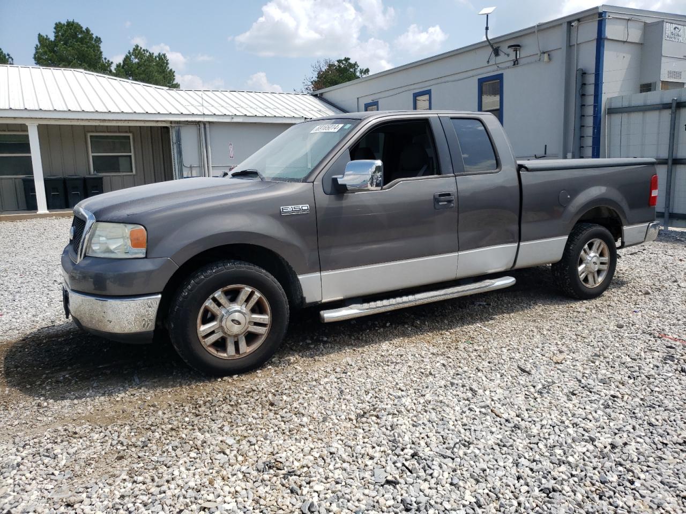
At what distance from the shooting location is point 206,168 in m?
19.3

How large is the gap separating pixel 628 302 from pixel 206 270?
4.44 m

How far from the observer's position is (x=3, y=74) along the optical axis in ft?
59.7

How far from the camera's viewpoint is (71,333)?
5.11 m

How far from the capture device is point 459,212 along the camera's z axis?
489cm

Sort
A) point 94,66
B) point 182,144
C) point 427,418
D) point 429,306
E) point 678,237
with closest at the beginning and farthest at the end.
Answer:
point 427,418, point 429,306, point 678,237, point 182,144, point 94,66

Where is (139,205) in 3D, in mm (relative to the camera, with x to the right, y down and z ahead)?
(-1437, -362, 3898)

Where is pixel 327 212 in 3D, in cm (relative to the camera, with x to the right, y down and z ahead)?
(-12, -35, 429)

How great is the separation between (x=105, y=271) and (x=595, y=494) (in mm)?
3143

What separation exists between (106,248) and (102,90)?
1749 cm

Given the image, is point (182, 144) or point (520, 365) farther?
point (182, 144)

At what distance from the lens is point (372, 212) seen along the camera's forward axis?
14.6 ft

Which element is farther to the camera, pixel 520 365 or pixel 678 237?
pixel 678 237

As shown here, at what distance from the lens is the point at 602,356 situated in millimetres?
4371

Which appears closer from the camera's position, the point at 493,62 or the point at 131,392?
the point at 131,392

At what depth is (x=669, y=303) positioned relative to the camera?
5.75 meters

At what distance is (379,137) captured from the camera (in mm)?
5273

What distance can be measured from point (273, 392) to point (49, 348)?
223 cm

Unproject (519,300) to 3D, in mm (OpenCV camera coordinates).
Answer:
(1921, 475, 6004)

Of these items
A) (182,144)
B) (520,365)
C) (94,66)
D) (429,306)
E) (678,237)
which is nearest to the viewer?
(520,365)

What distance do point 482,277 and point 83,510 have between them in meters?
4.06

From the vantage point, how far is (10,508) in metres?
2.60

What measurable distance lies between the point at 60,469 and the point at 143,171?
19.2 meters
